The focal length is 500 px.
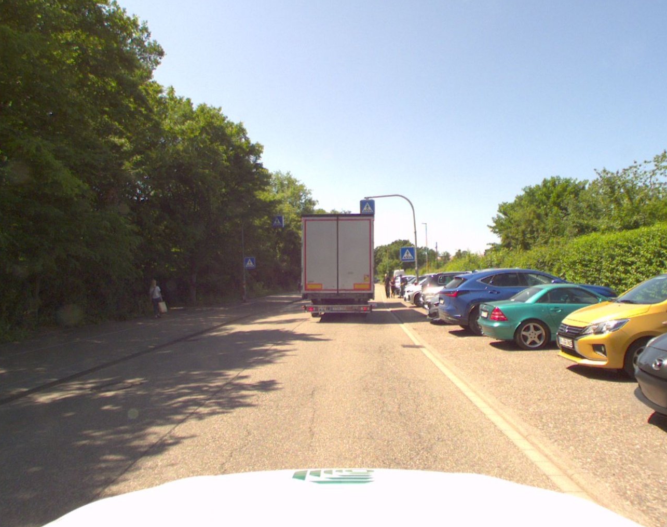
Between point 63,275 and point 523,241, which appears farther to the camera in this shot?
point 523,241

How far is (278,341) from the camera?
12225mm

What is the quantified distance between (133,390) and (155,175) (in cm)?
1690

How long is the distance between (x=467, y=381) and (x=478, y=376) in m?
0.44

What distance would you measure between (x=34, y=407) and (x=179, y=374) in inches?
91.9

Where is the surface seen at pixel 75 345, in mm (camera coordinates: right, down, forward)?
(-6349, 2001, 12229)

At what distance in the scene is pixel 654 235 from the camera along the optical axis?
14075 mm

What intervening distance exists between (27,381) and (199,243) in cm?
2460

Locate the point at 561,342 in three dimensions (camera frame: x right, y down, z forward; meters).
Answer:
(3.49, 1.20, 7.71)

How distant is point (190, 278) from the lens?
106 ft

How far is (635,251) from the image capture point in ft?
47.8

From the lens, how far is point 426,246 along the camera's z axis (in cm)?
6674

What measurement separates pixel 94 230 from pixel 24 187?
2.34m

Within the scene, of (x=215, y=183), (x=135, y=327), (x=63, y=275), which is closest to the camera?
(x=135, y=327)

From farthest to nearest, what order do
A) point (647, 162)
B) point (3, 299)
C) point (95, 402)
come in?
point (647, 162) > point (3, 299) > point (95, 402)

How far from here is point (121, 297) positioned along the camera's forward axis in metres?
23.3

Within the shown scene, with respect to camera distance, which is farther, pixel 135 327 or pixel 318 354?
pixel 135 327

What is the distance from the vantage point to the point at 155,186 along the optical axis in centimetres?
2494

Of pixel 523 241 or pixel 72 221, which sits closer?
pixel 72 221

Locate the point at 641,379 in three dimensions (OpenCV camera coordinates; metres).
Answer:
(2.79, 1.04, 4.58)

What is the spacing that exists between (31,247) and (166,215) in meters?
10.2

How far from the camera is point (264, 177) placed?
31.7m

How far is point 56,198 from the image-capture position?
15.3m
